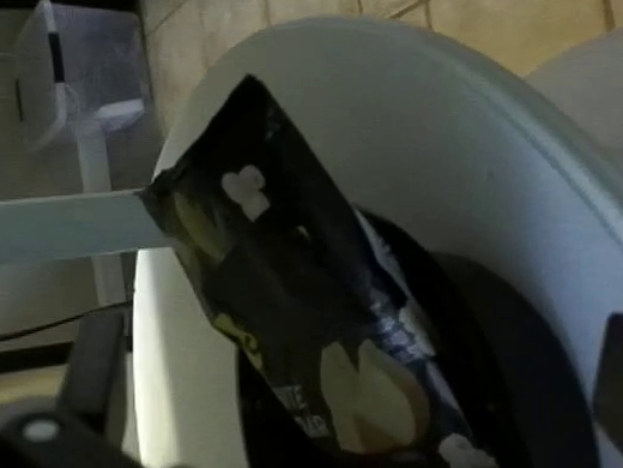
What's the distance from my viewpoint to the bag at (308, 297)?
I'd estimate 29.1 cm.
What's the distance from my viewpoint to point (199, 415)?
I'd estimate 59.3 cm.
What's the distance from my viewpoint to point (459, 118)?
I'd estimate 33.2 cm.
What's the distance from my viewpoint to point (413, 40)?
I'd estimate 35.5 cm.
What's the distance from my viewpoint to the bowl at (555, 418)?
I'd estimate 28.4 cm.
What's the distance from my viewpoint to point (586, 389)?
I'd estimate 29.2 cm.
